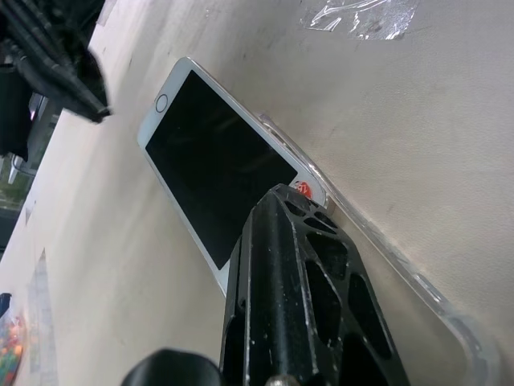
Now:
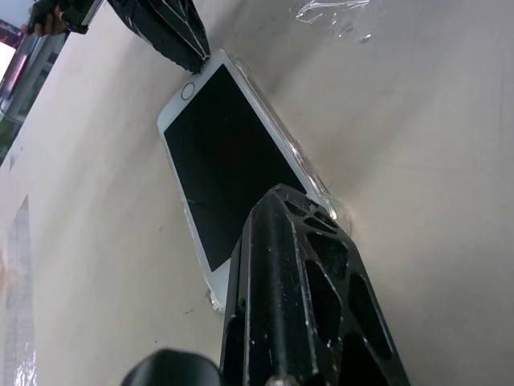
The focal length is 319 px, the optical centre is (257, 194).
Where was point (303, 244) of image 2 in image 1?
on the gripper
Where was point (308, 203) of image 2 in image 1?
on the gripper
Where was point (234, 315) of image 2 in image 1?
on the gripper
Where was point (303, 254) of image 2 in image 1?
on the gripper
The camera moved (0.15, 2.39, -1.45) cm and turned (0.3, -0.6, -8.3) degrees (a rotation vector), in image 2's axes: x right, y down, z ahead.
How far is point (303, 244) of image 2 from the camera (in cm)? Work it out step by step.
Same point in image 1: it moves with the camera, so can't triangulate
Depth ~ 6.5 cm
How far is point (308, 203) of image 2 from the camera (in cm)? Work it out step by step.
Same point in image 1: it moves with the camera, so can't triangulate
Depth ~ 8.8 cm
